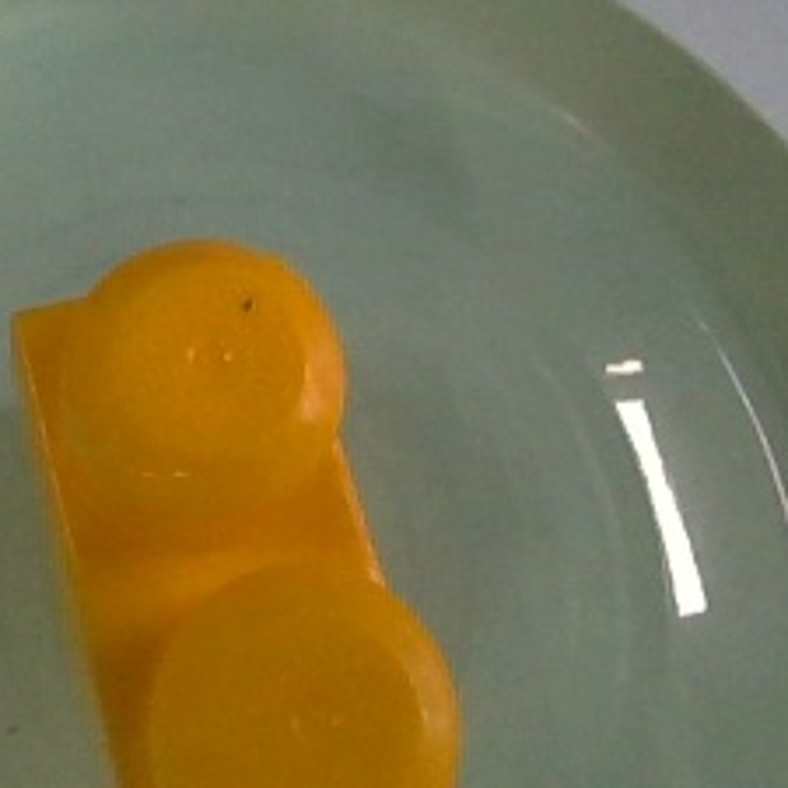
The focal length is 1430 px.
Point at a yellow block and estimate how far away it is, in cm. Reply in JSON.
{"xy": [239, 604], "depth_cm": 12.2}
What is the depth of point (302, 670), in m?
0.12
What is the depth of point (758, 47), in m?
0.23
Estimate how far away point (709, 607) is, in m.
0.18
